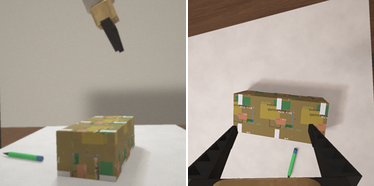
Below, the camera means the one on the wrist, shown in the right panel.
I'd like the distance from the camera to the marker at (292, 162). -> From the viewpoint of this photo, the marker at (292, 162) is 365 millimetres away.
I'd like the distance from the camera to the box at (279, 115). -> From the viewpoint of this photo, the box at (279, 115) is 280 millimetres away.
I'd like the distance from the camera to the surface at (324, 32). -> From the viewpoint of this photo, the surface at (324, 32) is 309 millimetres away.
